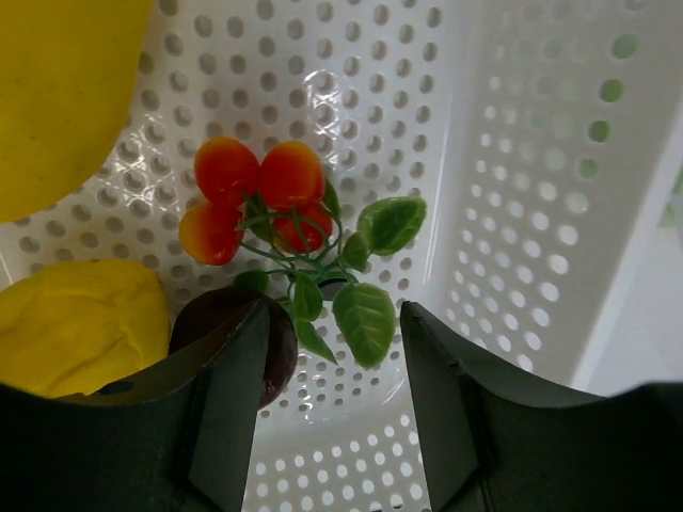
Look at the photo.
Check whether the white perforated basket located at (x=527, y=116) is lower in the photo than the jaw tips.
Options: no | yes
no
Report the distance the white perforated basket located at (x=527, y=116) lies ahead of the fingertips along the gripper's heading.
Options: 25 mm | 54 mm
54 mm
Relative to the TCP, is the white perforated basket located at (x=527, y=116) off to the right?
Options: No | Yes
Yes
